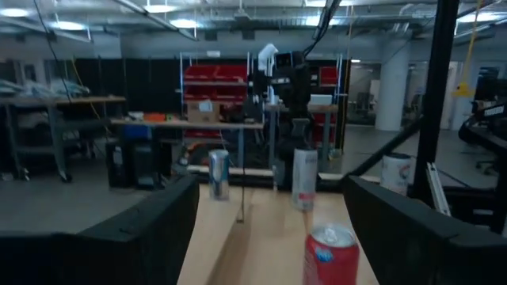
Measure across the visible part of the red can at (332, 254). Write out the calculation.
Physical size ≈ 6.0 cm
Edges: (305, 253), (358, 256)
Size in the image = √((358 - 305)² + (256 - 253)²) = 53 px
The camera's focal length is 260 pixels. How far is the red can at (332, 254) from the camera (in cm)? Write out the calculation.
Depth = focal length × physical size / size in the image = 260 × 6.0 / 53 = 29.4 cm
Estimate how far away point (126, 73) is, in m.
4.299
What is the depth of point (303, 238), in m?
0.527
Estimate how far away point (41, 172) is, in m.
3.662
